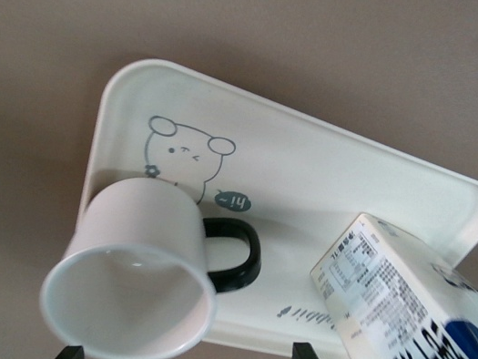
Is the white cup's width under 0.04 metres? True or false?
False

Estimate the camera's range to the white cup. Answer in a sentence.
From where the picture was taken, the white cup is about 0.277 metres away.

